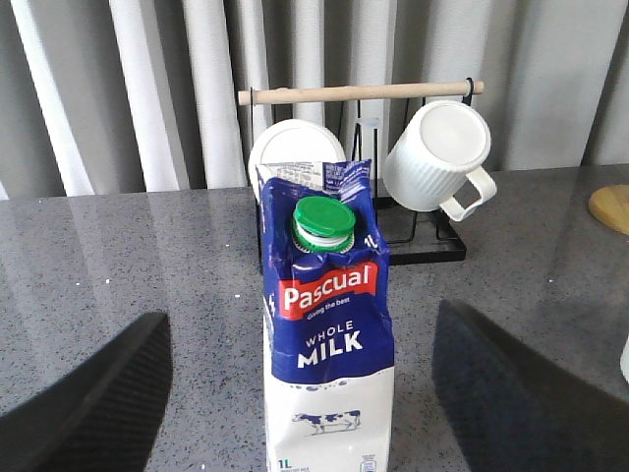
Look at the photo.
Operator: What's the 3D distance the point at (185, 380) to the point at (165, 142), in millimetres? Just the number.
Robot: 342
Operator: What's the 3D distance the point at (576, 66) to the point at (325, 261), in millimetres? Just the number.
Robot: 577
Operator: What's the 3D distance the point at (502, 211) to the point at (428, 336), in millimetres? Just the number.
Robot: 258
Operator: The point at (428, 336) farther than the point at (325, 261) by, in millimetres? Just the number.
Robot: 200
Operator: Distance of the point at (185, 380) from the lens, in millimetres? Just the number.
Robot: 388
